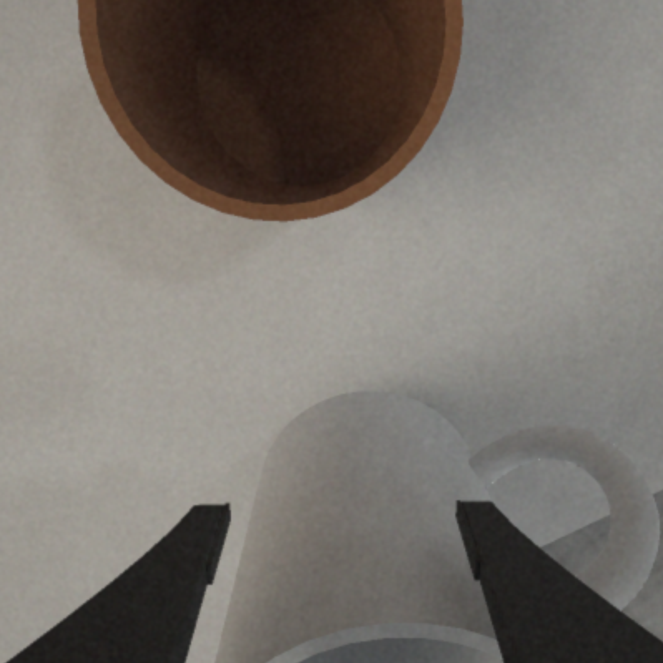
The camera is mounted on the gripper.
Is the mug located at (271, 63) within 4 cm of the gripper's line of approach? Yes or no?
no

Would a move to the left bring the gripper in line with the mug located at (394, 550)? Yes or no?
no

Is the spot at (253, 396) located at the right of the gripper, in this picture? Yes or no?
no

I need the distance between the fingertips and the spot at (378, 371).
9.2 cm

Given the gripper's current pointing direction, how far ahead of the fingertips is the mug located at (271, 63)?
9.0 cm

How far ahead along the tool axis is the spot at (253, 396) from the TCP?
9.1 cm

